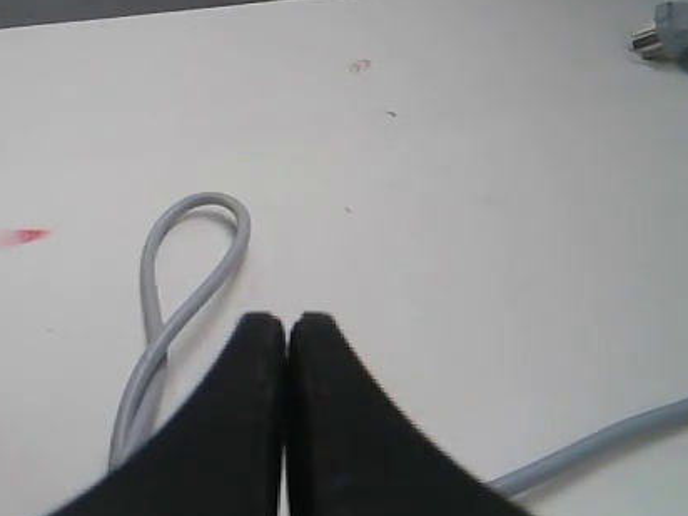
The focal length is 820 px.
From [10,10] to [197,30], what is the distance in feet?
1.363

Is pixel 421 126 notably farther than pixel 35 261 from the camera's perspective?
Yes

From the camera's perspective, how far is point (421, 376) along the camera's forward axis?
34.1cm

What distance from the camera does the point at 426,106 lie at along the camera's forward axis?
1.661ft

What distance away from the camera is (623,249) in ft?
1.294

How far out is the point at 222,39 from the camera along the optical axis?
601 mm

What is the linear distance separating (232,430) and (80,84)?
1.717 feet

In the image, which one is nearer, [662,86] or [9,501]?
[9,501]

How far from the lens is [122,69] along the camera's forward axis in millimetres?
572

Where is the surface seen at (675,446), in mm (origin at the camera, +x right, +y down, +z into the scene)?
(116, 66, 312)

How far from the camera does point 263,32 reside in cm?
60.4

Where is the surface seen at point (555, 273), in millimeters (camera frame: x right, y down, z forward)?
(95, 6, 385)

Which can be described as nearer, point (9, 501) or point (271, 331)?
point (271, 331)

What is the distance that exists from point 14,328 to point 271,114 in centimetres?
21.1

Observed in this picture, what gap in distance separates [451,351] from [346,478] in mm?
279

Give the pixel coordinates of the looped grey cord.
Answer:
(182, 294)

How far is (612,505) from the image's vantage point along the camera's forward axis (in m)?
0.296

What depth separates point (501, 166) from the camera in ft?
1.482
